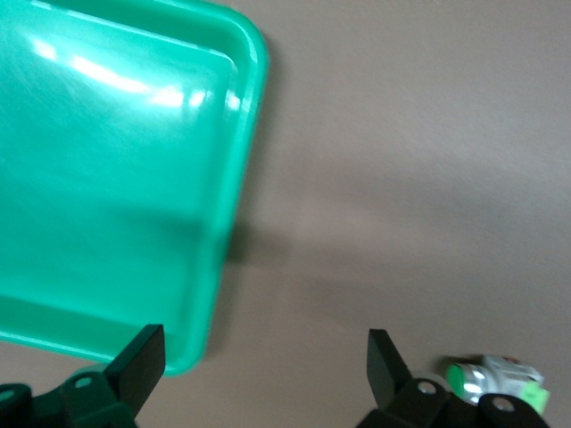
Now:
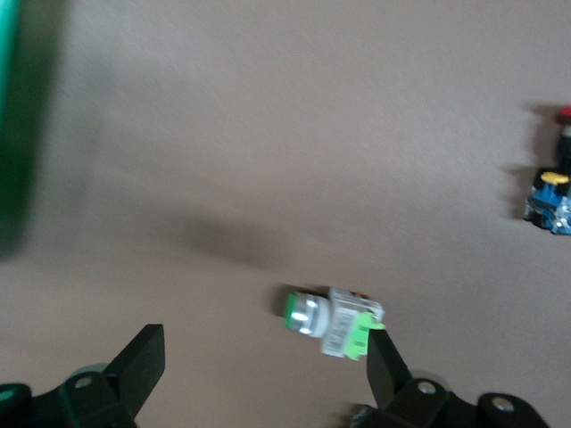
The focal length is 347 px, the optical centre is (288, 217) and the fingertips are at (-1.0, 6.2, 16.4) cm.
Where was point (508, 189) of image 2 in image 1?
out of view
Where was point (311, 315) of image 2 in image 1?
[482, 386]
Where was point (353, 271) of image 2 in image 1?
[504, 339]
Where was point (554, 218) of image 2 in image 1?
out of view
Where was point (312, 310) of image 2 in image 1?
[481, 381]
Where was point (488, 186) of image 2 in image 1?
out of view
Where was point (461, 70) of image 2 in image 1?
out of view
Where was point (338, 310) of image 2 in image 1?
[505, 381]
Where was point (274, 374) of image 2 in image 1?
out of view
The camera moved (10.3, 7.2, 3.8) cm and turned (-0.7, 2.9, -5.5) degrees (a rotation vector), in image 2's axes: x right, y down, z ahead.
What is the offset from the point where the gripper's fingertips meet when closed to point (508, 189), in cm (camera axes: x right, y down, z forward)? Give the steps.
In image 1: out of view, so can't triangulate
Depth by eye ~ 23.4 cm
Right of the camera ~ 15.0 cm
Down from the camera ~ -1.9 cm
Offset = (right, down, depth) - fingertips = (15.0, -1.9, 23.4) - (-1.0, 6.2, 16.4) = (16.0, -8.1, 7.0) cm
Between the fingers? no
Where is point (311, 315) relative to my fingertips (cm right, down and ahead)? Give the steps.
In image 1: (482, 386)
Lens distortion: small
Without the rotation = (482, 386) rotated by (0.7, -2.9, 5.5) degrees = (442, 393)
Parallax in x = 442 - 311 = 131 px
Pixels from centre = 442 - 288 = 154 px
Depth = (focal length * move right - pixels from centre * move ahead) / parallax = (347 * 10.3 - 154 * 3.8) / 131 = (3574.1 - 585.2) / 131 = 2988.9 / 131 = 22.8 cm
Right of the camera = (x - centre x) * depth / focal length = (311 - 288) * 22.8 / 347 = 1.5 cm
Down from the camera = (y - centre y) * depth / focal length = (315 - 217) * 22.8 / 347 = 6.4 cm
Offset = (right, down, depth) - fingertips = (1.5, 6.4, 22.8) - (-1.0, 6.2, 16.4) = (2.5, 0.2, 6.4) cm
Between the fingers? no
